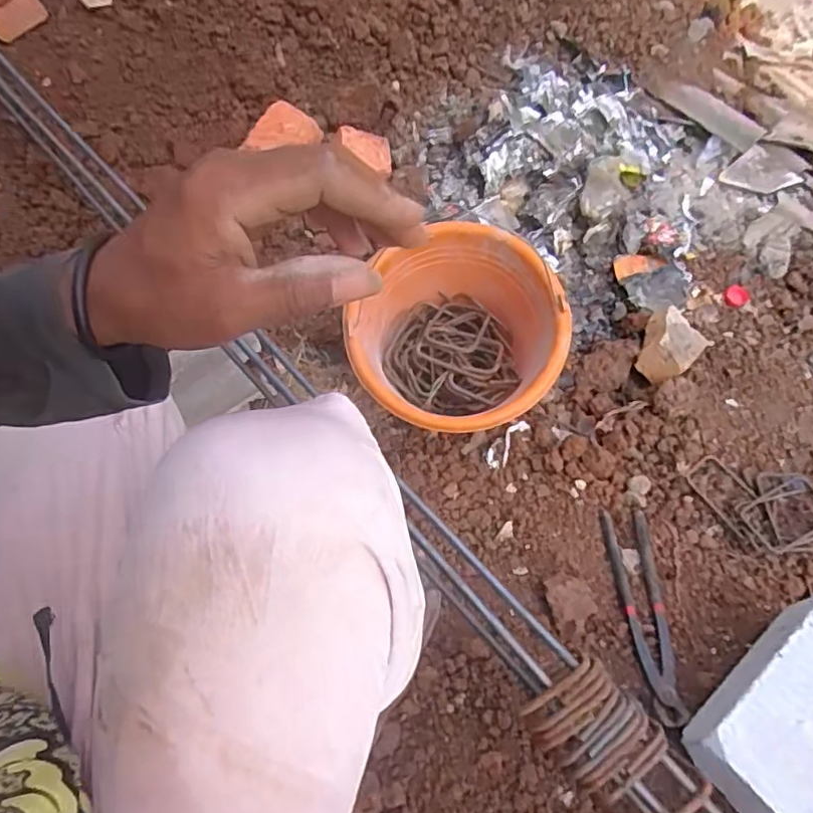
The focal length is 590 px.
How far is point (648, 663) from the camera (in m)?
0.650
